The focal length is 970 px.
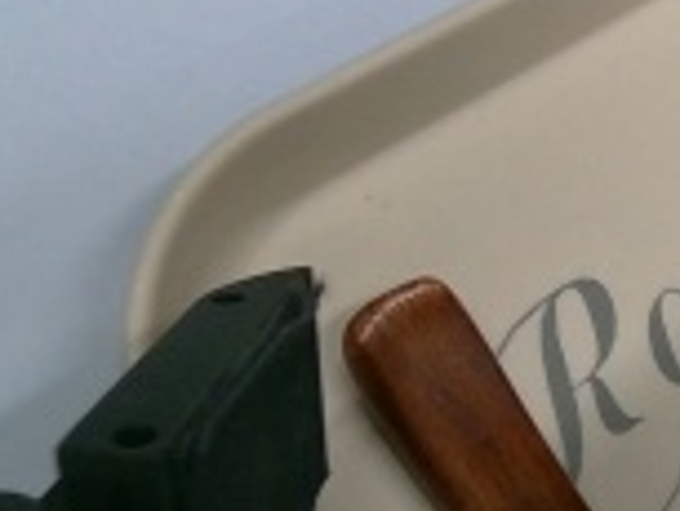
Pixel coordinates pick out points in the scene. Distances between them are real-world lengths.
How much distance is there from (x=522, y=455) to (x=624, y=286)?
0.096ft

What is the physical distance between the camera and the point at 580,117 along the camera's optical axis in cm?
13.6

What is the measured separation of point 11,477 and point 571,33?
93 mm

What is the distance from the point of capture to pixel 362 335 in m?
0.117

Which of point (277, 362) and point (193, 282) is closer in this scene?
point (277, 362)

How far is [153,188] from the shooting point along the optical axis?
13.2 centimetres

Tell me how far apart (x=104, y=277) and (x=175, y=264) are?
0.049ft

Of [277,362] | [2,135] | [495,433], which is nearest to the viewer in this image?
[277,362]

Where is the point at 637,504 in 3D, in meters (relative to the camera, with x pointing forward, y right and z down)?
(0.115, 0.037, 0.031)

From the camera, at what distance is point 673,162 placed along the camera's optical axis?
13.4 cm

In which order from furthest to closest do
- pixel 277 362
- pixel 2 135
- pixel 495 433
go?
1. pixel 2 135
2. pixel 495 433
3. pixel 277 362

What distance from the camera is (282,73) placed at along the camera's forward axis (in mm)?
139

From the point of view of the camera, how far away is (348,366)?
0.119 metres

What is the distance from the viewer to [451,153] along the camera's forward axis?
0.435 feet

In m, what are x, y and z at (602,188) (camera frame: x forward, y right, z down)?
(0.132, 0.037, -0.009)

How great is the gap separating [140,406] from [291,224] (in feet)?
0.181

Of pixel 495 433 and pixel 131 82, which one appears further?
pixel 131 82

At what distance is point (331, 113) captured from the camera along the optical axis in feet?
0.408

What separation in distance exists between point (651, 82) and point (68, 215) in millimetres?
81

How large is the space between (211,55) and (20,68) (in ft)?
0.077

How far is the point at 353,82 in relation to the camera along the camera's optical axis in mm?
124

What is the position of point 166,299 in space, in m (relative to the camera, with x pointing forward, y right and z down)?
(0.113, -0.018, 0.005)

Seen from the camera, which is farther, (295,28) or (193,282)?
(295,28)
